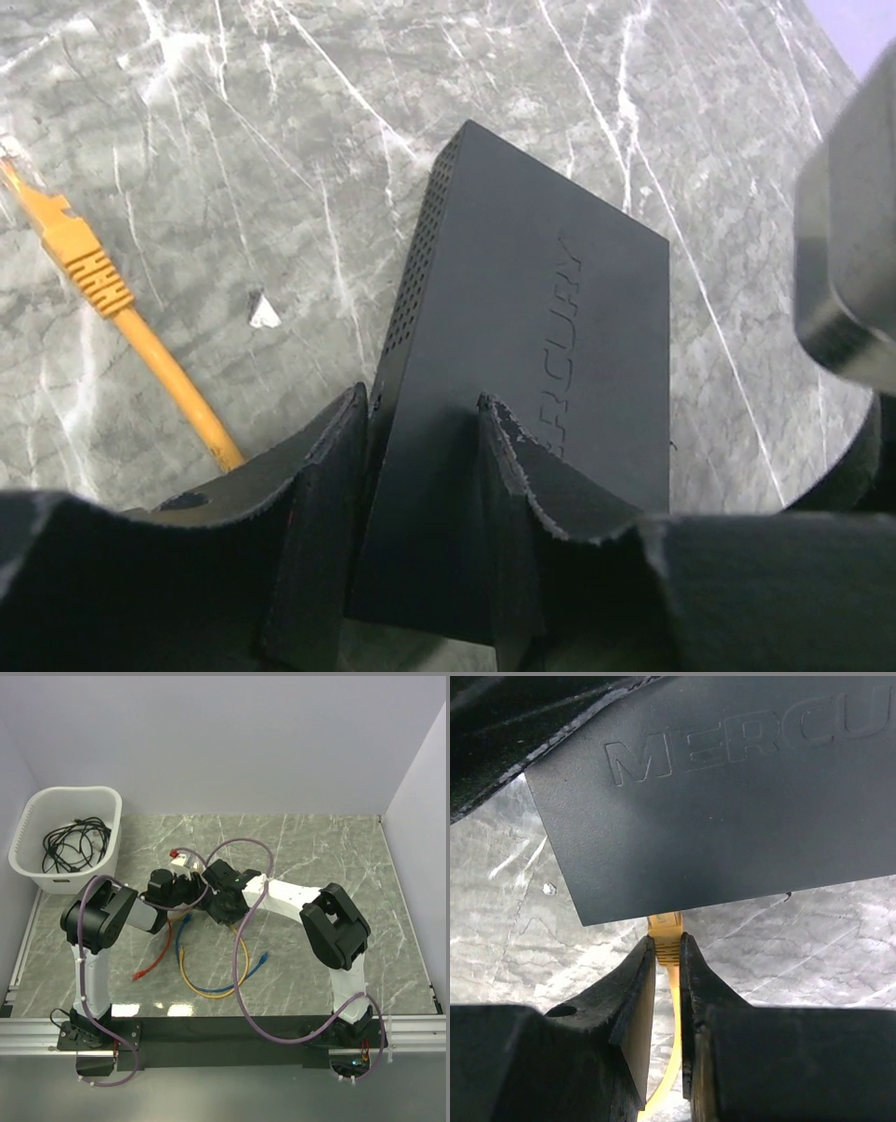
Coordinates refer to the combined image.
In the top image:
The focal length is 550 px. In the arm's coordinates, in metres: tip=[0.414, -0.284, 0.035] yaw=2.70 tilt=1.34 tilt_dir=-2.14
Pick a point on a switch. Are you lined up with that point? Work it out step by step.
Switch: at (547, 309)
Where the gripper would land if lowered straight down: (423, 404)
Offset right in the picture ≈ 0.038 m
Offset up in the picture ≈ 0.036 m
Picture right, in the arm's axes = (cos(yaw), sin(yaw)) = (cos(2.70), sin(2.70)) = (-0.904, 0.427)
Picture up, in the arm's axes = (-sin(yaw), cos(yaw)) = (-0.427, -0.904)
Move = offset right · picture right + offset up · picture up = 0.038 · (-0.904, 0.427) + 0.036 · (-0.427, -0.904) = (-0.050, -0.016) m
Goal = tip + move = (0.414, -0.284) + (-0.050, -0.016) = (0.364, -0.300) m
Distance to move = √((-0.050)² + (-0.016)²) = 0.052 m
Lined up (within 0.02 m)? 0.052 ≥ 0.02, so no
